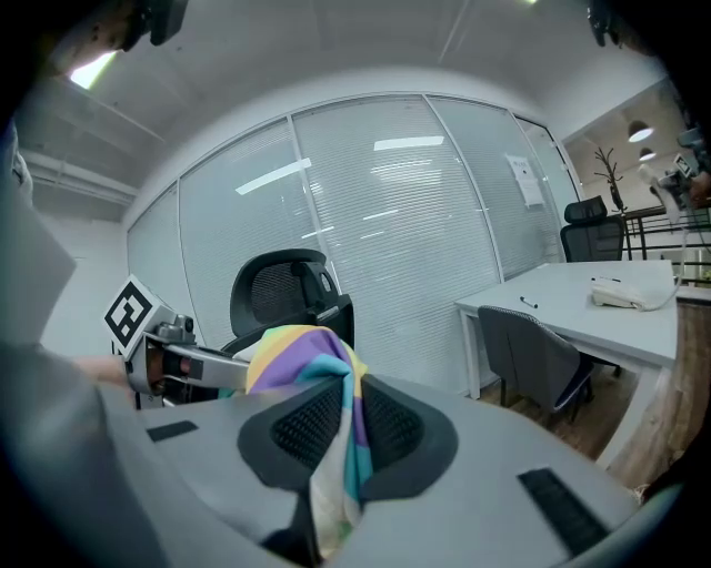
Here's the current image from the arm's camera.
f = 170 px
The distance between the lens and the spot at x=480, y=378 is 36.9 inches.
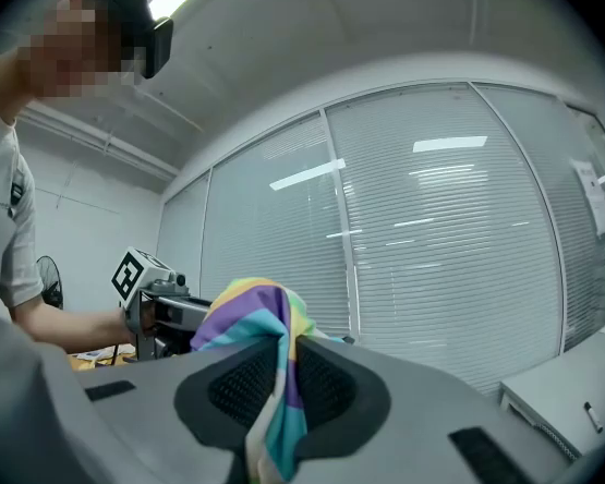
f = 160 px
The distance between the lens and the spot at x=239, y=125 is 49.2 inches.
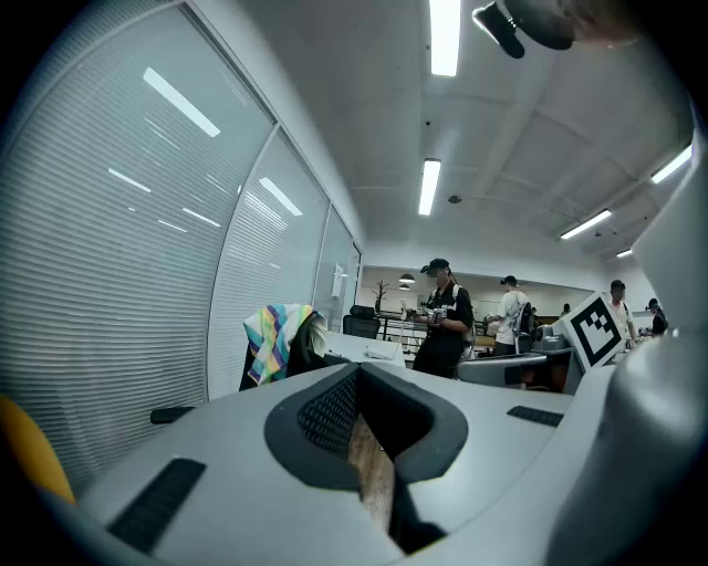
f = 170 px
The distance between the lens and the spot at x=420, y=245 is 139.2 inches.
